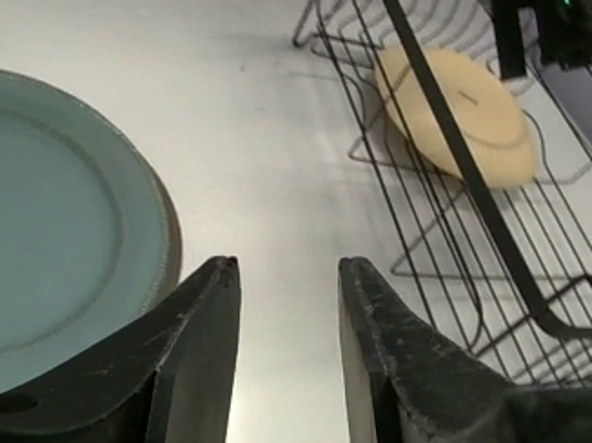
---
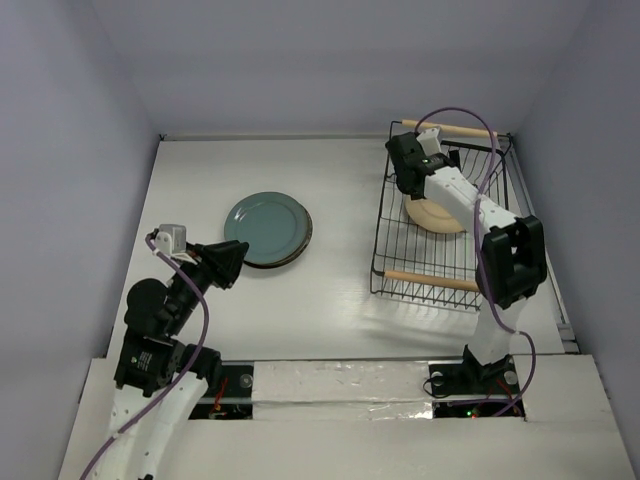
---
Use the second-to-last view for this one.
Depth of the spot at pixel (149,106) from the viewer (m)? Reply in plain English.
Approximately 0.570m.
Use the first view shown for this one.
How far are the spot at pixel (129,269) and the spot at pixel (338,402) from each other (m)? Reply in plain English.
About 0.169m.
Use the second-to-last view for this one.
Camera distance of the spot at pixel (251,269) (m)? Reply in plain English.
Roughly 0.518m.
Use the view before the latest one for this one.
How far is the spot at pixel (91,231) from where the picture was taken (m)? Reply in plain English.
Depth: 0.438m.
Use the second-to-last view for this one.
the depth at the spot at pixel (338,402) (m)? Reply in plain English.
Maybe 0.486m.
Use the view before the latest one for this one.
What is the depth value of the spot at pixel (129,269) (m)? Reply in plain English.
0.430m or so.
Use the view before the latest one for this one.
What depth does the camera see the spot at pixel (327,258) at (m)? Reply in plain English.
I'd estimate 0.560m.
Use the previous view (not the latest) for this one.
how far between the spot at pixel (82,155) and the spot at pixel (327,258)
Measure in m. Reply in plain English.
I get 0.204m.
